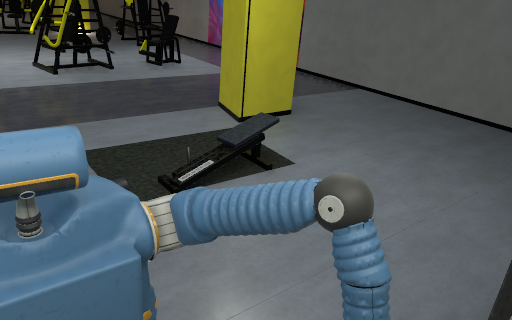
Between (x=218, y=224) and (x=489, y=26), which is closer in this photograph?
(x=218, y=224)

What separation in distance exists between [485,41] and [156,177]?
593.3 cm

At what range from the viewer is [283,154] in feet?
16.497

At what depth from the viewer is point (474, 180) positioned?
4.753m

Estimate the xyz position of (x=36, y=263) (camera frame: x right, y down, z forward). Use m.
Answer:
(-0.400, 0.189, 0.737)

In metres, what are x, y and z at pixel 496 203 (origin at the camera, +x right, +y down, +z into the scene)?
(2.523, 0.456, 4.241)

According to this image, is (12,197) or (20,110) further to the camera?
(20,110)

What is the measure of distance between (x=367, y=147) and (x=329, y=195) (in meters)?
5.024

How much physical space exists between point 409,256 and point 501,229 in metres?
1.173

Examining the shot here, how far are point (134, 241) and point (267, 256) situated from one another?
232.9cm

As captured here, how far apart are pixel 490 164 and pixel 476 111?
2.188 m

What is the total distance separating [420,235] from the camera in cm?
354.4

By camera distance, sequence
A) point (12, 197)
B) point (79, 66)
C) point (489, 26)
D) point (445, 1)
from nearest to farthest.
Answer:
point (12, 197) → point (489, 26) → point (445, 1) → point (79, 66)

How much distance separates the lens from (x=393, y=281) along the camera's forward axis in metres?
2.939

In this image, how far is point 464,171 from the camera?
16.356 feet

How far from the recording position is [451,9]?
7.105 meters

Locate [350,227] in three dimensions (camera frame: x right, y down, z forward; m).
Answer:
(0.158, 0.113, 0.675)

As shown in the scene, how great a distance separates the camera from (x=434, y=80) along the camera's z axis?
7584 millimetres

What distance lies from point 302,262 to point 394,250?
817mm

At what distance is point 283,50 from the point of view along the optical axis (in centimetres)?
609.0

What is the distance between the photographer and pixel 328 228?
700 mm

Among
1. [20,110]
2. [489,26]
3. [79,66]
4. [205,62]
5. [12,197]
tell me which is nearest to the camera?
[12,197]

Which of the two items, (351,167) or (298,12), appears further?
(298,12)
